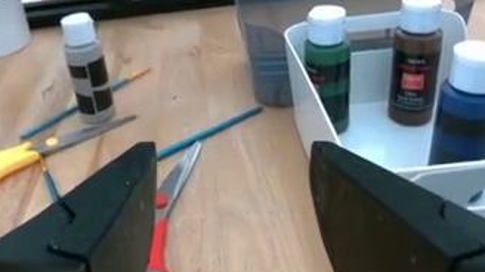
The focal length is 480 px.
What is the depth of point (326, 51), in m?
0.351
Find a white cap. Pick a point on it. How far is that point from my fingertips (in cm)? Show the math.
Where the fingertips would meet: pixel (227, 158), depth ≈ 10.9 cm
White cap: pixel (481, 58), depth ≈ 26.5 cm
Forward = object depth − fingertip depth = 26.5 − 10.9 = 15.6 cm
Right of the fingertips ≈ 15.8 cm
Down from the fingertips ≈ -2.9 cm
Total distance = √(forward² + right² + down²) = √(15.6² + 15.8² + (-2.9)²) = 22.4 cm
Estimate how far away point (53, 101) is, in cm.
49.6
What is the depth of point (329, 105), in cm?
36.7
